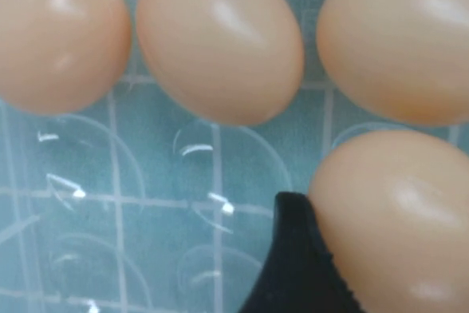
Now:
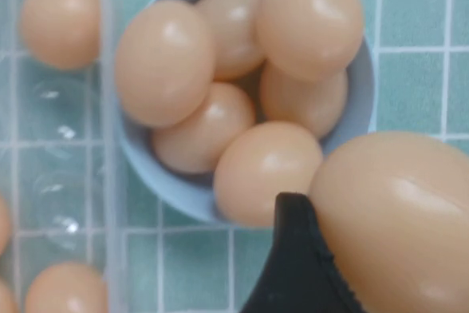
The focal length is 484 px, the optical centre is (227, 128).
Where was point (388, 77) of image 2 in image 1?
out of view
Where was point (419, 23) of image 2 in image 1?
out of view
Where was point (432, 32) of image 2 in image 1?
out of view
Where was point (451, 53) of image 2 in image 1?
out of view
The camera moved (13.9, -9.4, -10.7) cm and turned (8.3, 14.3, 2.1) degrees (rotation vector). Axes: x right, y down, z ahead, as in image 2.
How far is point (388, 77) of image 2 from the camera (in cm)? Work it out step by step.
Same point in image 1: out of view, so can't triangulate
Estimated depth ~ 27.7 cm
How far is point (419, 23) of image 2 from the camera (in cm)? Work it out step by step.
Same point in image 1: out of view, so can't triangulate
Estimated depth ~ 27.4 cm
